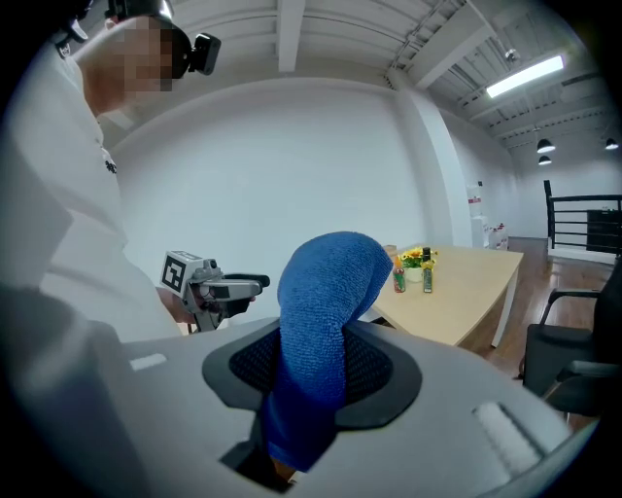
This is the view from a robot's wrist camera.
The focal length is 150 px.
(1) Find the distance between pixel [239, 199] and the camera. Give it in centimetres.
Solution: 102.8
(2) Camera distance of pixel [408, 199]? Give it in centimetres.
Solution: 132.4
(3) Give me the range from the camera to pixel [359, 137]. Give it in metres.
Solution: 1.179
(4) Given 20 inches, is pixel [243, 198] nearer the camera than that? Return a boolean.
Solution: false
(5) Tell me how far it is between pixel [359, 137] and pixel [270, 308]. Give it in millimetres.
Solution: 1738
